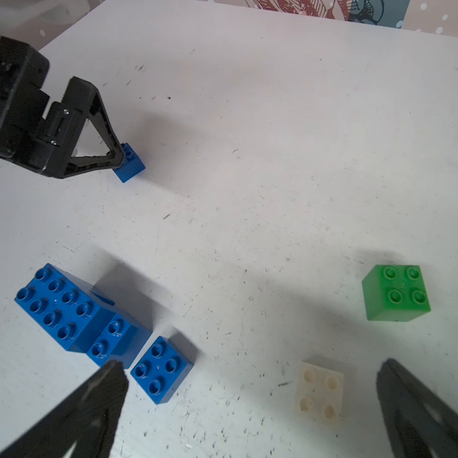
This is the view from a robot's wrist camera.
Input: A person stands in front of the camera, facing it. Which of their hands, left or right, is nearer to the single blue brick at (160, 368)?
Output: Right
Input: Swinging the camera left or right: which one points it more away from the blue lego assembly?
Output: Right
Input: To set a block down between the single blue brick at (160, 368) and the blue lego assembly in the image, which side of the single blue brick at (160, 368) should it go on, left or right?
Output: Left
